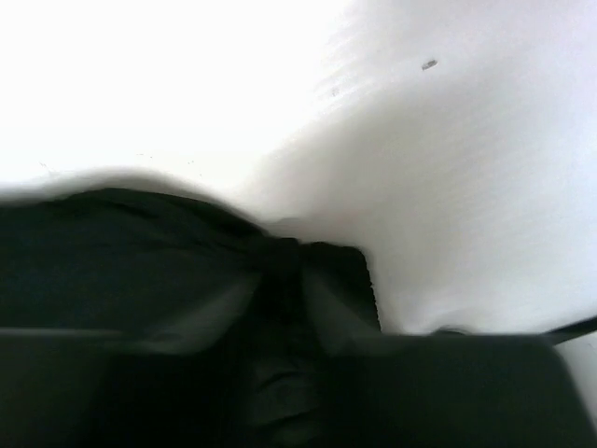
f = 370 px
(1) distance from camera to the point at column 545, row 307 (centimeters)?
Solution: The camera is 15.4 centimeters from the point at column 545, row 307.
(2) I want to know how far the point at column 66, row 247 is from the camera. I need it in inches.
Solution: Depth: 5.9 inches.
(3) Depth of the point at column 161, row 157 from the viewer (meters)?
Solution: Around 0.132 meters.
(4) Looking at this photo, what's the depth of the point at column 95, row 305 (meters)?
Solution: About 0.154 meters.
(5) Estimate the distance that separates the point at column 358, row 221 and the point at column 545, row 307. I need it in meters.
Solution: About 0.091 meters.
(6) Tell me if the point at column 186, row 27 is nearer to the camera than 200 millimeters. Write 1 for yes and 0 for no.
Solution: 1
